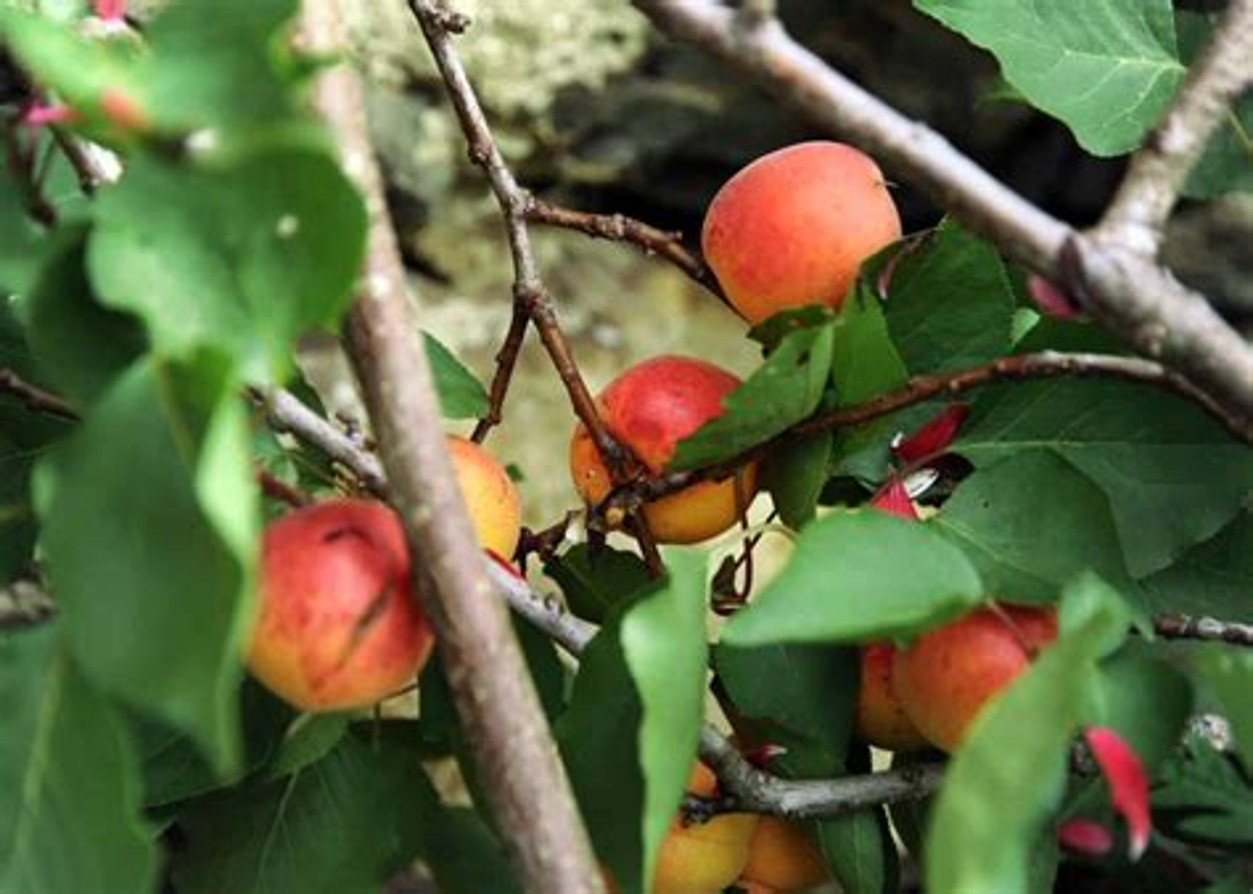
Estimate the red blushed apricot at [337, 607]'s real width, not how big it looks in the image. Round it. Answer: 2 inches
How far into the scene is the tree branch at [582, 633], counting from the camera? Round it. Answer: 27 inches
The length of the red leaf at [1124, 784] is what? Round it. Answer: 1 inch
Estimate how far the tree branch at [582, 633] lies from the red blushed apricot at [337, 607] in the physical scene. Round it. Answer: 5 inches
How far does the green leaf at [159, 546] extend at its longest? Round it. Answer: 3 inches
